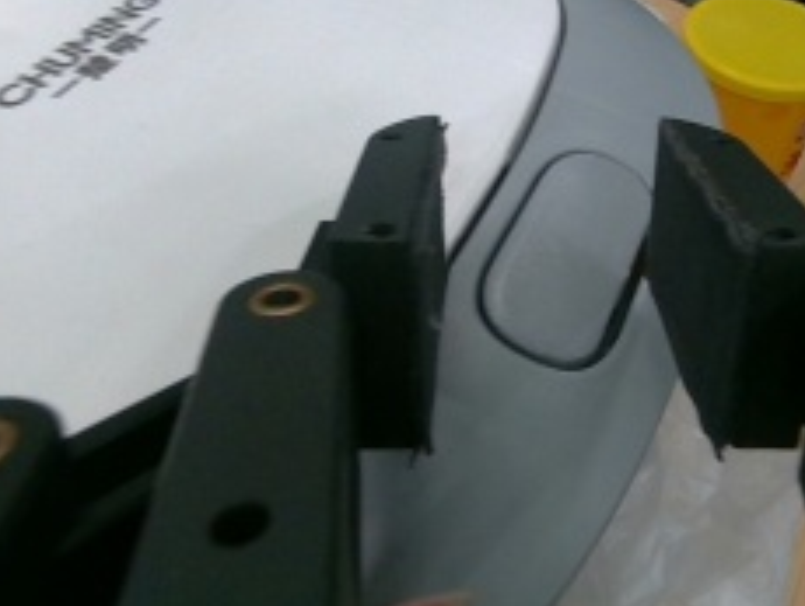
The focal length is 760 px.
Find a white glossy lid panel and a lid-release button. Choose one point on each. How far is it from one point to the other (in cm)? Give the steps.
White glossy lid panel: at (78, 124), depth ≈ 12.8 cm
Lid-release button: at (565, 250), depth ≈ 11.8 cm
Difference across the image ≈ 8.4 cm
Depth difference = 12.8 - 11.8 = 1.0 cm
Straight-line distance = √(difference across the image² + depth difference²) = √(8.4² + 1.0²) = 8.5 cm
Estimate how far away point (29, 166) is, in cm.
12.2
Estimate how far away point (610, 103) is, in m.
0.142
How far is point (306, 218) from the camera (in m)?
0.106
